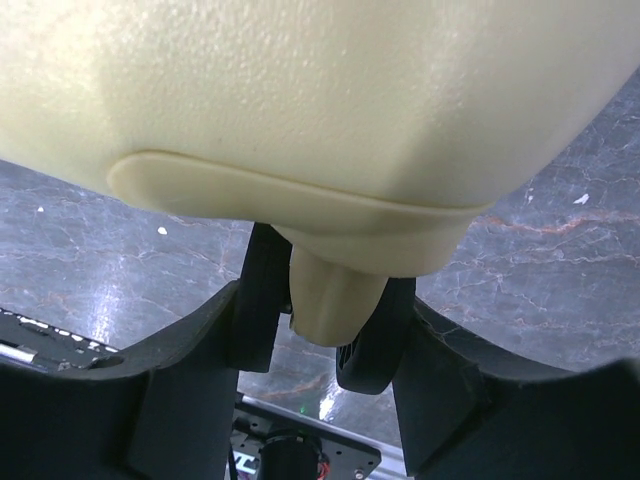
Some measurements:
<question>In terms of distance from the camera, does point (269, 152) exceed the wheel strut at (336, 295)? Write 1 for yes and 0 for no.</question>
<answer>0</answer>
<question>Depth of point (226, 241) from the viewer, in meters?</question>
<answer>0.318 meters.</answer>
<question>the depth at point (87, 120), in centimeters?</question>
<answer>6.3 centimeters.</answer>
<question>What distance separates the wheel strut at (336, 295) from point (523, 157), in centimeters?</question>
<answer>5.3 centimeters.</answer>
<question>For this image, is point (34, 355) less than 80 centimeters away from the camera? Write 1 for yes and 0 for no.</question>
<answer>1</answer>
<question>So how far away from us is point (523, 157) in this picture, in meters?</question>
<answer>0.069 meters.</answer>
